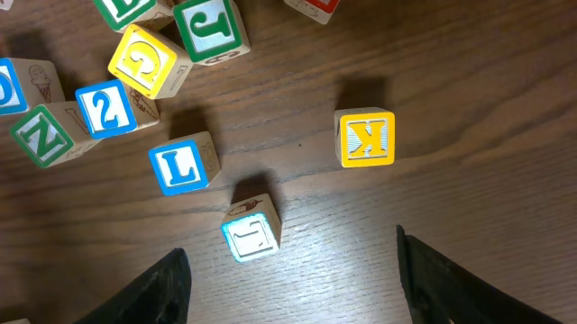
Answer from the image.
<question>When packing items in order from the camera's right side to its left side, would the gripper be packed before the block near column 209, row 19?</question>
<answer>Yes.</answer>
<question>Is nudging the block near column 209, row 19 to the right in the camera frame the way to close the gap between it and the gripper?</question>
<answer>Yes.</answer>
